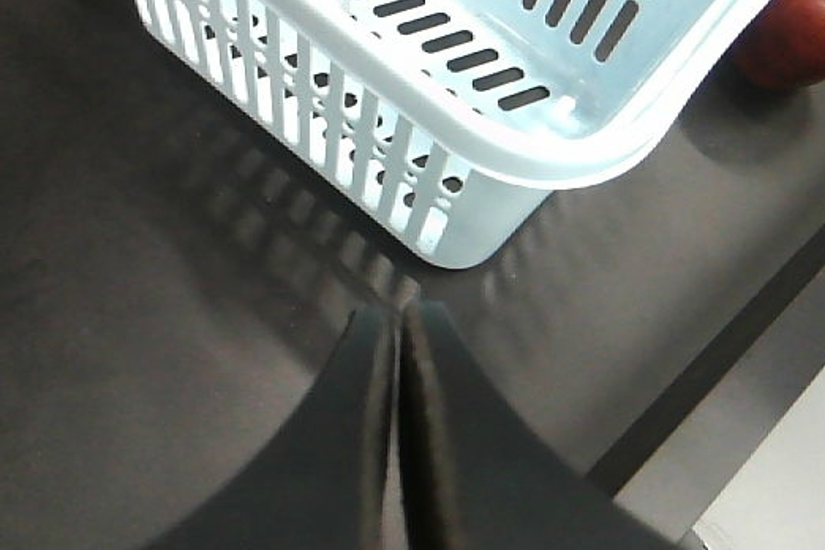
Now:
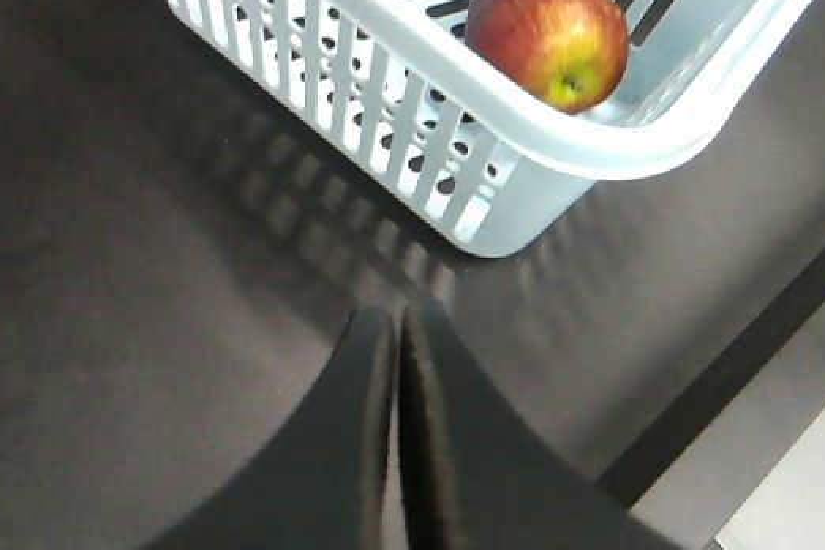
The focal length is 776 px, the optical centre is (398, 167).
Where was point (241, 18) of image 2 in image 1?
[209, 36]
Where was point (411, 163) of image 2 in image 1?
[378, 177]
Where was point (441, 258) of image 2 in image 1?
[406, 270]
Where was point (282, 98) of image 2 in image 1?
[251, 113]
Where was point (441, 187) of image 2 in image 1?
[406, 200]
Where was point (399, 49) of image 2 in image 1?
[352, 68]
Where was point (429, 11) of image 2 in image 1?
[400, 28]
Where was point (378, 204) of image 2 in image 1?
[345, 217]
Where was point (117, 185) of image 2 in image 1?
[89, 200]
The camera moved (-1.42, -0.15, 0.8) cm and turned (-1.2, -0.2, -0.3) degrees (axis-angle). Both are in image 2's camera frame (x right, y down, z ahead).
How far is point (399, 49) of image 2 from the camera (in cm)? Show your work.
In image 1: (352, 68)
Lens distortion: small
Corrected for the turn = (352, 68) rotated by (1.2, 0.2, 0.3) degrees = (355, 51)
Disparity in x = 355 − 399 = -44 px
Pixels from centre = 355 − 398 = -43 px
Depth = (focal length × move right − pixels from centre × move ahead) ÷ disparity = (776 × (-1.42) − (-43) × 0.8) ÷ (-44) = (-1101.92 − (-34.4)) ÷ (-44) = -1067.52 ÷ (-44) = 24.3 cm
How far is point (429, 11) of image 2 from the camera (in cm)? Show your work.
In image 1: (400, 28)
Lens distortion: small
Corrected for the turn = (400, 28) rotated by (1.2, 0.2, 0.3) degrees = (403, 11)
Disparity in x = 403 − 429 = -26 px
Pixels from centre = 403 − 398 = 5 px
Depth = (focal length × move right − pixels from centre × move ahead) ÷ disparity = (776 × (-1.42) − 5 × 0.8) ÷ (-26) = (-1101.92 − 4) ÷ (-26) = -1105.92 ÷ (-26) = 42.5 cm
